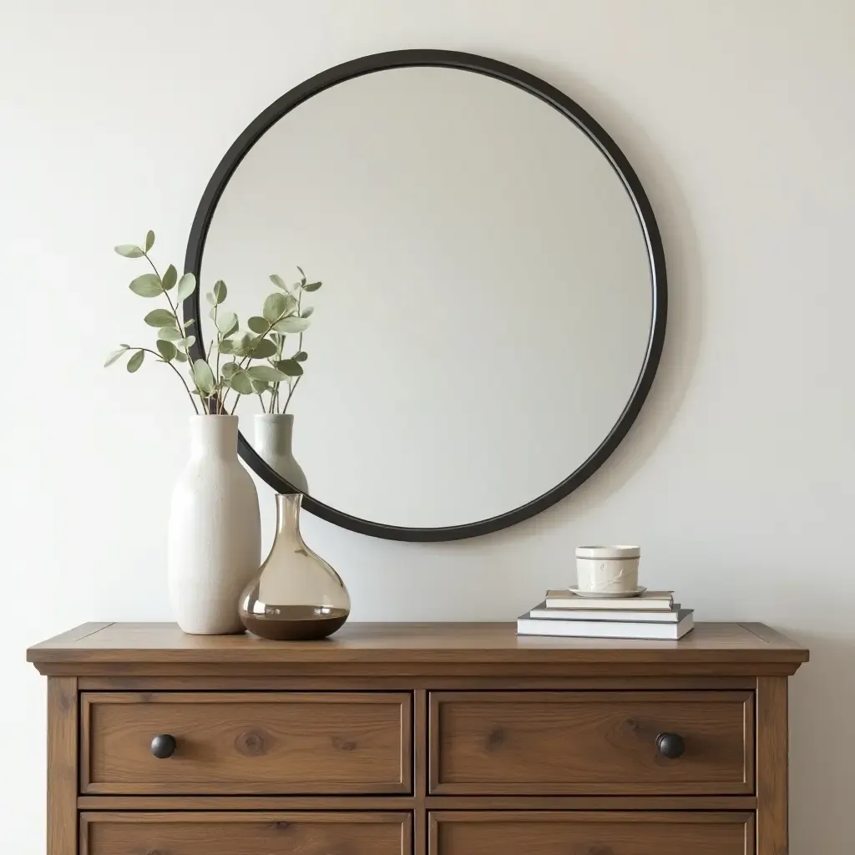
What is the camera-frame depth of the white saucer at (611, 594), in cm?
163.9
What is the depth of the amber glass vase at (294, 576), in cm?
158.4
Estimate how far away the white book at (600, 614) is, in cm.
159.2
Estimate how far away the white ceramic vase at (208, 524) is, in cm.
164.6
